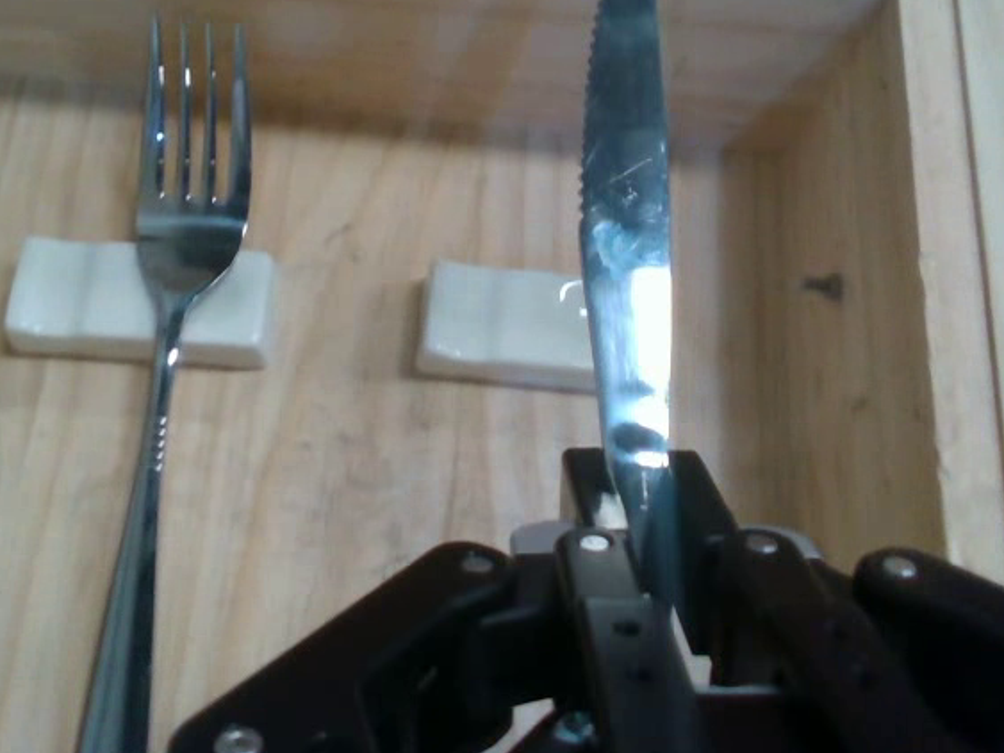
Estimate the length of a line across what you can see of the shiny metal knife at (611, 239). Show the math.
True span ≈ 1.5 cm
Edge pixels: (580, 240), (669, 238)
Span in pixels = √((669 − 580)² + (240 − 238)²) = 89 px
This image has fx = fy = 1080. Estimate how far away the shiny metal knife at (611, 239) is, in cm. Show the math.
Distance from the camera = focal length × true span / span in pixels = 1080 × 1.5 / 89 = 18.2 cm
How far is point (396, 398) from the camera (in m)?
0.326
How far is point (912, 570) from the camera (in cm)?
13.4
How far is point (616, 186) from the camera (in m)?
0.178
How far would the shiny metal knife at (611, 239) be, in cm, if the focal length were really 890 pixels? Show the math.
Distance from the camera = focal length × true span / span in pixels = 890 × 1.5 / 89 = 15.0 cm
